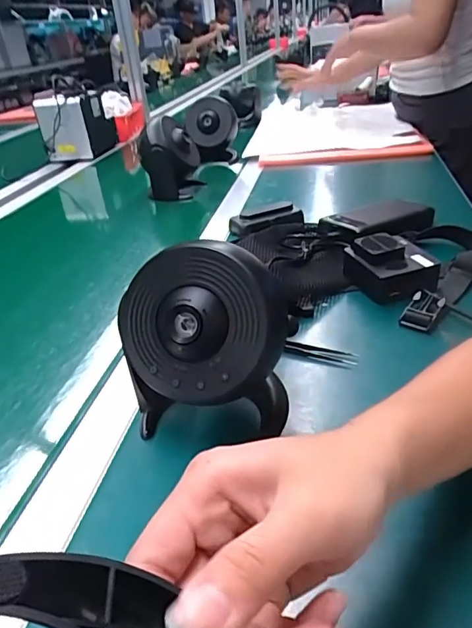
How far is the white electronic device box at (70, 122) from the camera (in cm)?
122.5
